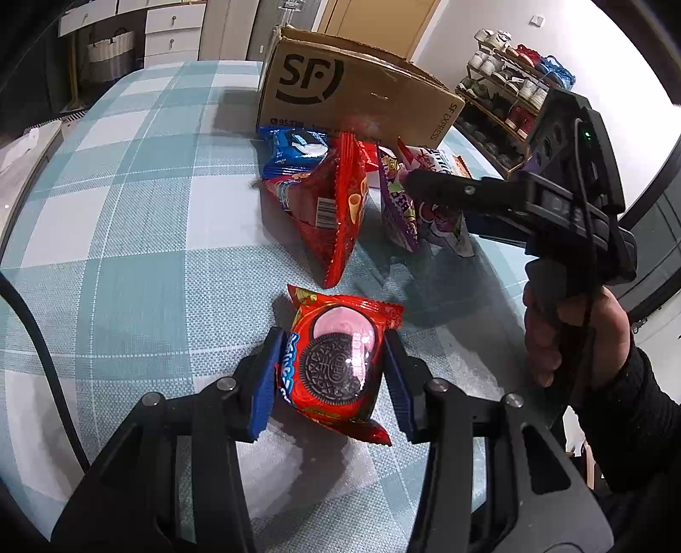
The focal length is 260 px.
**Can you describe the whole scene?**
A table with a blue and white checked cloth holds several colourful snack packets and a cardboard box. Black gripper jaws are on either side of a red packet at the front, and a person's hand holds another black gripper device on the right. Shelves of shoes, a door and white drawers can be seen in the background.

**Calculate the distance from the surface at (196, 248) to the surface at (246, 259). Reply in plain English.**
I'd say 34 mm.

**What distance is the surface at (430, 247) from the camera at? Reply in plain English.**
Approximately 217 mm.

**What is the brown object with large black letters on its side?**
It is a cardboard box.

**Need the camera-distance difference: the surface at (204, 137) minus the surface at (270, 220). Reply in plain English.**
The surface at (204, 137) is 34 mm farther back.

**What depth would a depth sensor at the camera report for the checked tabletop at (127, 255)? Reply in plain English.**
128 mm.

